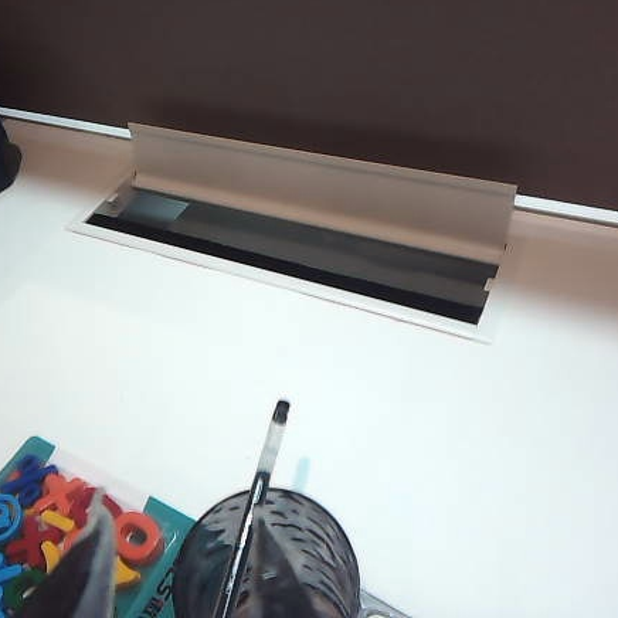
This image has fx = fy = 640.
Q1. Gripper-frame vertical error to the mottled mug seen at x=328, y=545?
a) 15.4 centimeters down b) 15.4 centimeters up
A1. a) 15.4 centimeters down

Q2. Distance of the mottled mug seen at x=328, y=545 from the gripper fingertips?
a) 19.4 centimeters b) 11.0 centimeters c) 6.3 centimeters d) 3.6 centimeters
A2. a) 19.4 centimeters

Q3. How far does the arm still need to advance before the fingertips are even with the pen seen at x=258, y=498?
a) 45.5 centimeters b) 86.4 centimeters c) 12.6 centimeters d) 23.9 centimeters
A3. c) 12.6 centimeters

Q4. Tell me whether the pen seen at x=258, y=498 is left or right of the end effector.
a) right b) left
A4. a) right

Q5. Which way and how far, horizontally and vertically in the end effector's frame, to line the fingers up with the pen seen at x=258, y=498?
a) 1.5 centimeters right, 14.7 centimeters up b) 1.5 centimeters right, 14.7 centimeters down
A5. b) 1.5 centimeters right, 14.7 centimeters down

